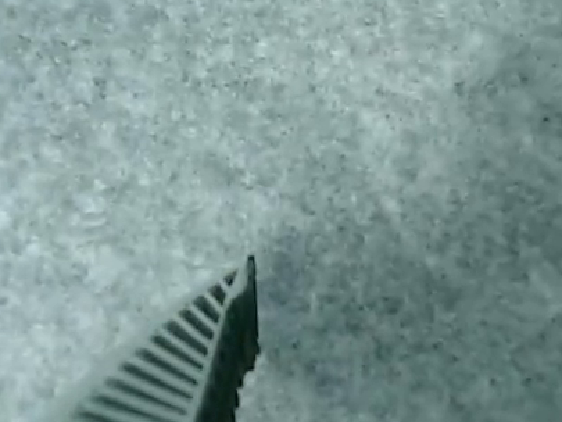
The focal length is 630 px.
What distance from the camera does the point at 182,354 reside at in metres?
0.095

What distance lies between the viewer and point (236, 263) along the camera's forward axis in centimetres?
13.6

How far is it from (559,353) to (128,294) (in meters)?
0.096

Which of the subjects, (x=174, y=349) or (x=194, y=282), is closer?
(x=174, y=349)

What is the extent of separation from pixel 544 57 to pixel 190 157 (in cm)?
8.1

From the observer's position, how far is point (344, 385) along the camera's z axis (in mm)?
140

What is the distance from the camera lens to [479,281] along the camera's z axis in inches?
5.47

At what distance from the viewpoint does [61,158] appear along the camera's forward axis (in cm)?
13.1

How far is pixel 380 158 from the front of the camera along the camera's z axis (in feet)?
0.441

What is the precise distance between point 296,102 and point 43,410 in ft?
0.270

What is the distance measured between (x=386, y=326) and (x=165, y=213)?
54 mm

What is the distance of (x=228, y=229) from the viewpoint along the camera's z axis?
0.444ft

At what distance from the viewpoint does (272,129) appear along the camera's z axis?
133 mm

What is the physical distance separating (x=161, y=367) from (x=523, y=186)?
88 mm

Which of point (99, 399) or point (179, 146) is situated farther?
point (179, 146)

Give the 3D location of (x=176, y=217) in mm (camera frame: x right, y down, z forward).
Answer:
(-22, 1, 134)

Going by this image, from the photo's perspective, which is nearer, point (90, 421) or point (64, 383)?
point (90, 421)

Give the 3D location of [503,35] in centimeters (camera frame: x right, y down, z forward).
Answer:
(4.9, -3.8, 13.3)

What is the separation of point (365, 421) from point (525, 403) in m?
0.037

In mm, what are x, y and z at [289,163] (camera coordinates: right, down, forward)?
(2, -10, 134)

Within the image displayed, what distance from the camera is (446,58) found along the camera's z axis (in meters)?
0.132
